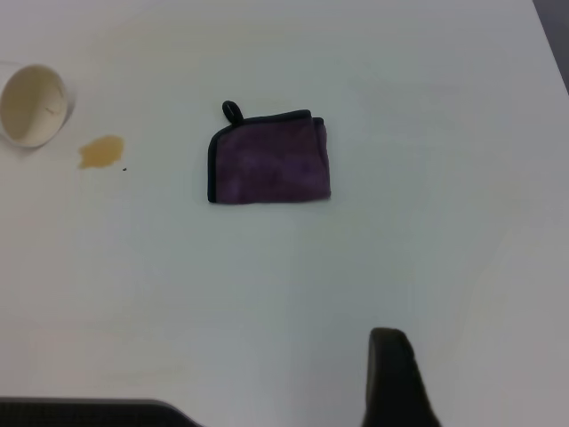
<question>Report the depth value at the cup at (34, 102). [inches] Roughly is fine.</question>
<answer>24 inches</answer>
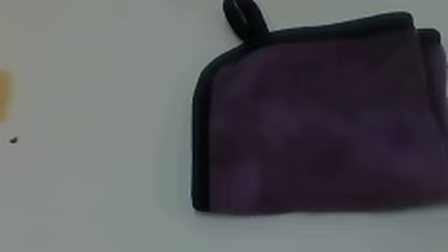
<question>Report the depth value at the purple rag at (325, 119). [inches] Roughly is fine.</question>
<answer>23 inches</answer>
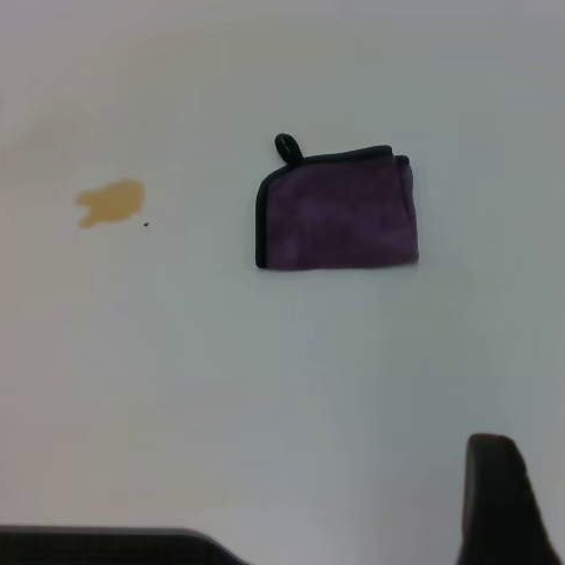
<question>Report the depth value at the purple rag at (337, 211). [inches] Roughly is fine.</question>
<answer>23 inches</answer>
